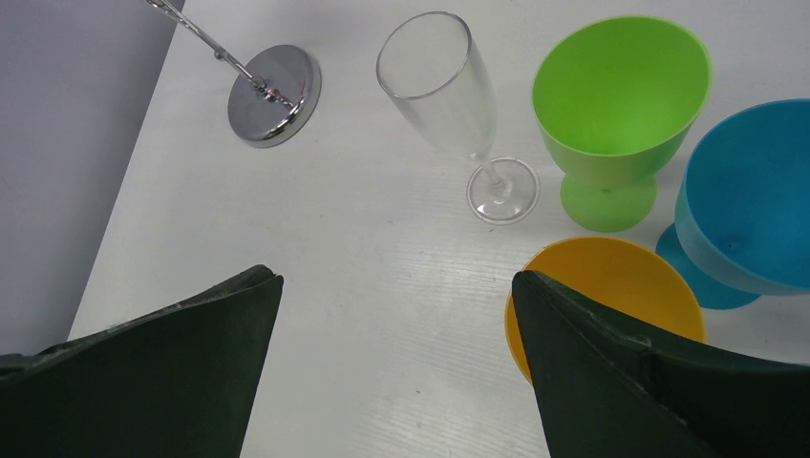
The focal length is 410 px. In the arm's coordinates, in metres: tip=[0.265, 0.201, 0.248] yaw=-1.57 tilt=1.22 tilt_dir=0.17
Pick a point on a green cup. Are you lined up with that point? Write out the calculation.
Green cup: pixel (623, 80)
Spot straight below the gripper: (517, 325)
Offset right in the image ≈ 0.097 m
Offset up in the image ≈ 0.131 m
Image right, in the arm's axes = (cos(yaw), sin(yaw)) = (cos(-1.57), sin(-1.57)) = (0.001, -1.000)
Image up, in the arm's axes = (-sin(yaw), cos(yaw)) = (1.000, 0.001)
Move = offset right * image right + offset up * image up = 0.097 * (0.001, -1.000) + 0.131 * (1.000, 0.001) = (0.131, -0.097) m
Goal = tip + move = (0.265, 0.201) + (0.131, -0.097) = (0.396, 0.104) m
Length of the move = sqrt(0.131^2 + (-0.097)^2) = 0.163 m
Lined up (within 0.02 m)? 0.163 >= 0.02, so no
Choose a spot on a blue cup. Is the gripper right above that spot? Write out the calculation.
Blue cup: pixel (735, 245)
Spot straight below the gripper: (517, 325)
Offset right in the image ≈ 0.152 m
Offset up in the image ≈ 0.042 m
Image right, in the arm's axes = (cos(yaw), sin(yaw)) = (cos(-1.57), sin(-1.57)) = (0.001, -1.000)
Image up, in the arm's axes = (-sin(yaw), cos(yaw)) = (1.000, 0.001)
Move = offset right * image right + offset up * image up = 0.152 * (0.001, -1.000) + 0.042 * (1.000, 0.001) = (0.042, -0.152) m
Goal = tip + move = (0.265, 0.201) + (0.042, -0.152) = (0.307, 0.049) m
Length of the move = sqrt(0.042^2 + (-0.152)^2) = 0.158 m
Lined up (within 0.02 m)? 0.158 >= 0.02, so no
